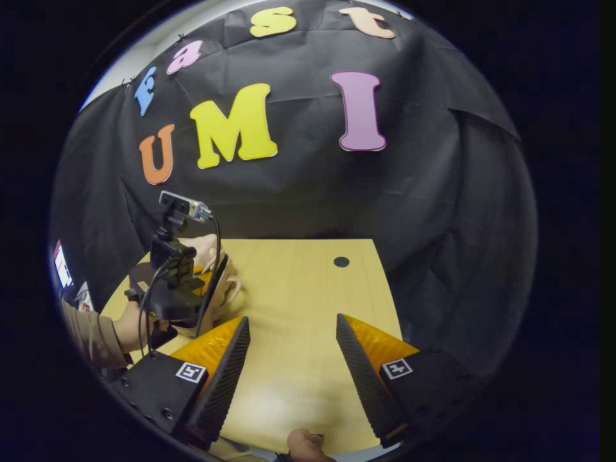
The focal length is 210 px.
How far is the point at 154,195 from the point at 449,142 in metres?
1.301

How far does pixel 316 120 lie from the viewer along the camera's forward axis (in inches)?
23.02

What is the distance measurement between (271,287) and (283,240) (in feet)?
0.878

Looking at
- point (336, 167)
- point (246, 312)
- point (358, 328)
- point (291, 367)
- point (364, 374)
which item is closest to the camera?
point (364, 374)

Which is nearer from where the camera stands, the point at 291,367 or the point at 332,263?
the point at 291,367

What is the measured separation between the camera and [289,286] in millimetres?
610

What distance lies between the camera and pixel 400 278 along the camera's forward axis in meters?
0.904

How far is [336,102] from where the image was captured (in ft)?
1.793

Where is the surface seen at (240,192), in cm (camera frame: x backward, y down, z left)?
(-74.1, -16.5, 24.3)

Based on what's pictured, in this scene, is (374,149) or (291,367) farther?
(374,149)

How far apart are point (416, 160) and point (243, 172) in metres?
0.611

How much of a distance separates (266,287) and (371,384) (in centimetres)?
57.5

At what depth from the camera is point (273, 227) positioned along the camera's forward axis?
81.0 cm

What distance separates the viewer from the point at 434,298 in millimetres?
861

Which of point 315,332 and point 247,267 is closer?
point 315,332

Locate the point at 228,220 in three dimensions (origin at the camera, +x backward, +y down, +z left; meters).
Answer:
(-0.811, -0.054, 0.318)

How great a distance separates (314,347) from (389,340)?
39.9cm

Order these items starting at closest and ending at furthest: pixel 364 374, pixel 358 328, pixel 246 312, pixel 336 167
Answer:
pixel 364 374, pixel 358 328, pixel 246 312, pixel 336 167

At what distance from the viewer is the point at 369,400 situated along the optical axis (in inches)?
2.51

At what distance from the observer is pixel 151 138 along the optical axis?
2.204 ft

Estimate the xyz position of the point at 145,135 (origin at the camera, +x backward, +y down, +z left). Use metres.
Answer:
(-0.660, -0.540, 0.731)

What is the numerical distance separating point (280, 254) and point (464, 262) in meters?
0.780

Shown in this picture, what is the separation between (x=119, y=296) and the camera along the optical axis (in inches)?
22.39
